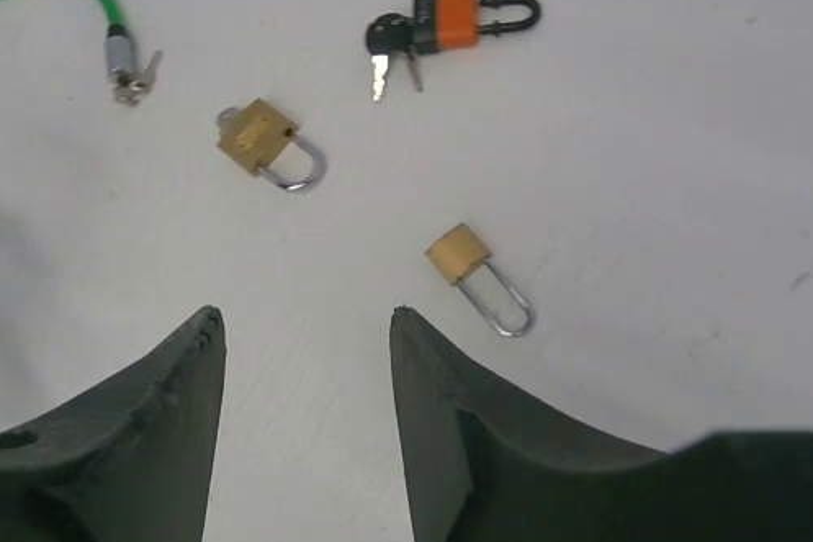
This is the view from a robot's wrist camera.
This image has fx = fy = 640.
Is the gripper going to be short of the small brass padlock at (256, 133) even after moving 50 centimeters in the direction it points? (yes/no)
No.
How far across, left or right, is the key at (390, 35) from the jaws? Use a full sentence.
Seen from the wrist camera, the key at (390, 35) is offset from the fingertips by 5.2 centimeters right.
How far forward is the key at (390, 35), measured from the fingertips along where the gripper points? Use a full sentence.
In the gripper's forward direction, the gap from the tips to the key at (390, 35) measures 30.7 centimeters.
